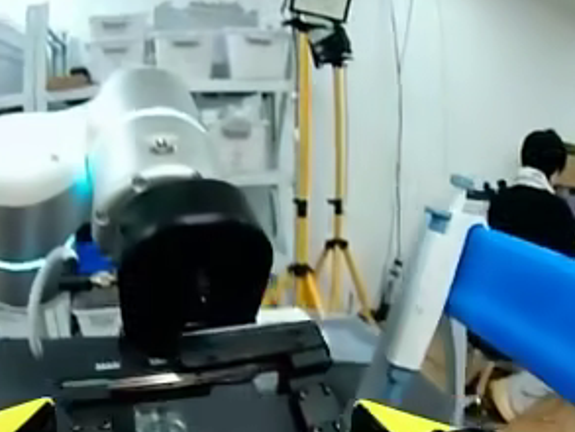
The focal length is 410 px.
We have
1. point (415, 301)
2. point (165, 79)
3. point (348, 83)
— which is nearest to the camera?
point (415, 301)

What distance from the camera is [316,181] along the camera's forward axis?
2.435m

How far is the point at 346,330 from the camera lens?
2.164 feet

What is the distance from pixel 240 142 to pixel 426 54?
5.392ft

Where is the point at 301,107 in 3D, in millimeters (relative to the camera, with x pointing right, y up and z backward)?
(69, 465, -1736)

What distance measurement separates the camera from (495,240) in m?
0.264

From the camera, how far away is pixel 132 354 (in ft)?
0.600

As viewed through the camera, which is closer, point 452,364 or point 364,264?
point 452,364

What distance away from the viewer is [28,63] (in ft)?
4.805

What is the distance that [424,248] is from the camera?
0.288m

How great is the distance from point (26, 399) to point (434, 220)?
53.8 centimetres

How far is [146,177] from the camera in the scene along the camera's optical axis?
0.230 m

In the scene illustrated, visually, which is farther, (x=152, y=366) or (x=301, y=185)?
(x=301, y=185)

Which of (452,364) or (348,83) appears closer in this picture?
(452,364)

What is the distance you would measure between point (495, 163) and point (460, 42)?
0.926m

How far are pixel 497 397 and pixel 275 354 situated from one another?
5.721ft

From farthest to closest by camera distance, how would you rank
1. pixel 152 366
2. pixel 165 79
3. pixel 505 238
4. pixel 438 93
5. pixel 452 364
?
pixel 438 93 → pixel 452 364 → pixel 165 79 → pixel 505 238 → pixel 152 366

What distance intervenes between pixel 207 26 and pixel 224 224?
2308 millimetres

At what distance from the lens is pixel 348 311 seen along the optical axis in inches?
100.27

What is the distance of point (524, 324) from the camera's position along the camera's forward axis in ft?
0.712

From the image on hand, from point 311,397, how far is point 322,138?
2.300 metres

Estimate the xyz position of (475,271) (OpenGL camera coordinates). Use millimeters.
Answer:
(137, -36, -274)

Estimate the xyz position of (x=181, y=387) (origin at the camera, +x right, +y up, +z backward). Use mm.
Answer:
(-50, -84, -185)
